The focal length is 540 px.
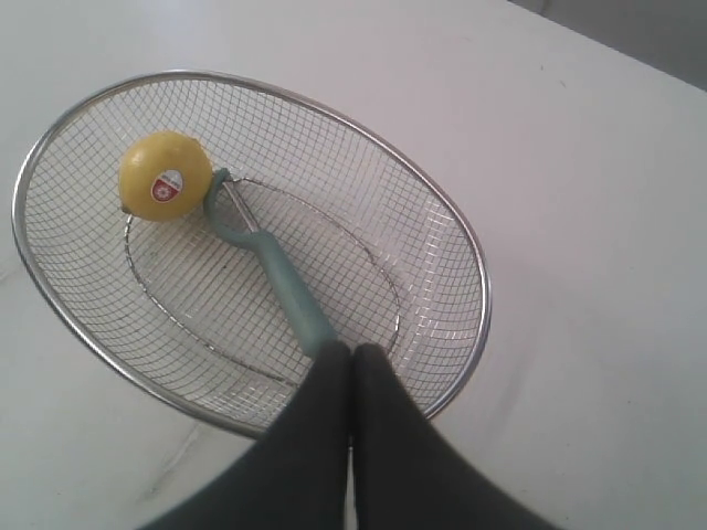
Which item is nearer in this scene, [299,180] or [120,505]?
[120,505]

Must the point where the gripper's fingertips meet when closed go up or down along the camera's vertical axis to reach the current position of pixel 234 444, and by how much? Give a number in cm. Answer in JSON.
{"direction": "down", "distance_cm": 9.1}

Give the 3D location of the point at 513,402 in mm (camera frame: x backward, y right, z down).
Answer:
(-355, 104, 104)

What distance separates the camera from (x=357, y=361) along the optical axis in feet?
0.346

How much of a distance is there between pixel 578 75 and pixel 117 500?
0.479m

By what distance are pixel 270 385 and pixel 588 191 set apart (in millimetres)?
285

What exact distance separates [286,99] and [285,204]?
0.077 m

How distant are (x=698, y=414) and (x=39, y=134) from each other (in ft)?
1.680

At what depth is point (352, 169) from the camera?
1.280 ft

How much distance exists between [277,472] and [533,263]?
1.183 feet

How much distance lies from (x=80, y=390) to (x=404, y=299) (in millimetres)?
216

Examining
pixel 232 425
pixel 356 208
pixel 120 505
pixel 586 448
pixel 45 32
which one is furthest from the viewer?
pixel 45 32

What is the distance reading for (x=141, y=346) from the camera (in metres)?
0.347

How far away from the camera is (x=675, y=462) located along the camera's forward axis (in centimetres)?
34.5

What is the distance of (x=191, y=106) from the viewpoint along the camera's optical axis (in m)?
0.392

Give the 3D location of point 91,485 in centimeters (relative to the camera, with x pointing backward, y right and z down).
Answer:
(-31.9, -15.1, 14.1)

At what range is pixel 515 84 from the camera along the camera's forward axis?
0.478 m

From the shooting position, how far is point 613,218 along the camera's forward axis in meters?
0.423

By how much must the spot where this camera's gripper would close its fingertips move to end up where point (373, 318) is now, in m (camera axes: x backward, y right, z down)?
(-0.253, 0.016, 0.020)

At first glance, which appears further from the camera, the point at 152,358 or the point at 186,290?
the point at 186,290

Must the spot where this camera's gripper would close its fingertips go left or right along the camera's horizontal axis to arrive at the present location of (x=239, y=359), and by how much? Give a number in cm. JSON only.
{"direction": "left", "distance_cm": 7.3}

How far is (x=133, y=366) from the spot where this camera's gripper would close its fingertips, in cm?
21.6

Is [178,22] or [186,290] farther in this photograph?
[178,22]

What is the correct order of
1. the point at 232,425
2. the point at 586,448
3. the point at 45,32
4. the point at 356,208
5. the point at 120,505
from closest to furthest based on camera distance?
the point at 232,425 < the point at 120,505 < the point at 586,448 < the point at 356,208 < the point at 45,32

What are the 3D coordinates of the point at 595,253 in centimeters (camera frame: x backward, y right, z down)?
(-40.8, 18.2, 0.8)

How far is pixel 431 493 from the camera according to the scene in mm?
66

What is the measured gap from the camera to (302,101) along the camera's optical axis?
0.373m
